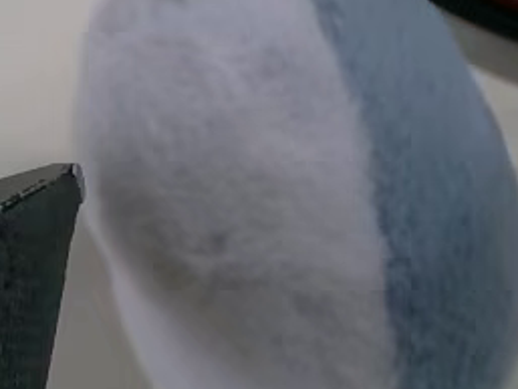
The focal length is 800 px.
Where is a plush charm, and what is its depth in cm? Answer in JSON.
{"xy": [283, 248], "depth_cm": 9.2}
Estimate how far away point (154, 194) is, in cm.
9.9
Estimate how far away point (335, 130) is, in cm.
8.9
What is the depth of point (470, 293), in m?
0.096
